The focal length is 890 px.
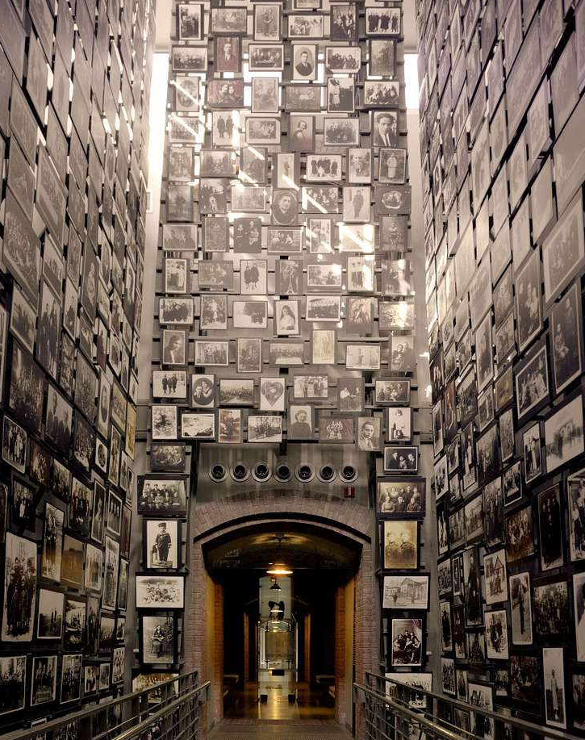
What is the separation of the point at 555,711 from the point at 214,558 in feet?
29.2

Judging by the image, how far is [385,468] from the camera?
13.1m

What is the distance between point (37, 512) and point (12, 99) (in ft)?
10.8

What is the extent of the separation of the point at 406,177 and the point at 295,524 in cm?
565

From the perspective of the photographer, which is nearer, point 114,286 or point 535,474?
point 535,474

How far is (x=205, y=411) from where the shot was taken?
13.1 m

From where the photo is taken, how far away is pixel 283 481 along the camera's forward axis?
13.4 m

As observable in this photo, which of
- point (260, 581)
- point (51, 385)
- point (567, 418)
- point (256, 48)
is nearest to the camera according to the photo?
point (567, 418)

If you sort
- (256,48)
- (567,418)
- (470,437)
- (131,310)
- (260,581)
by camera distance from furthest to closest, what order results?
(260,581)
(256,48)
(131,310)
(470,437)
(567,418)

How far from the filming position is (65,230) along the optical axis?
8.39 metres

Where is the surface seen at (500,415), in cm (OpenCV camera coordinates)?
(194, 43, 832)

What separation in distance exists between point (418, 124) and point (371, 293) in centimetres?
317

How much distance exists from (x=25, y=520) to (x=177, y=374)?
243 inches

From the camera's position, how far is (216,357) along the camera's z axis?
13.2 metres

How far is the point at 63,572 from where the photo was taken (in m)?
8.31

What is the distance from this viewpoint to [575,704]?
19.5ft

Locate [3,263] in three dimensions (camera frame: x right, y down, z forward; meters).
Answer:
(-2.11, -0.78, 6.55)

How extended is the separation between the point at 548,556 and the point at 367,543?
7.06 meters

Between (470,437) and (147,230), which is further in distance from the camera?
(147,230)

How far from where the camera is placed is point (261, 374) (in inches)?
524

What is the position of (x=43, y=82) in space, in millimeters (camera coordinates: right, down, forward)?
(-2093, -2418, 7559)

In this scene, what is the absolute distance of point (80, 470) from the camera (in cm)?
902

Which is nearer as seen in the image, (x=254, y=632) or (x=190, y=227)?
(x=190, y=227)
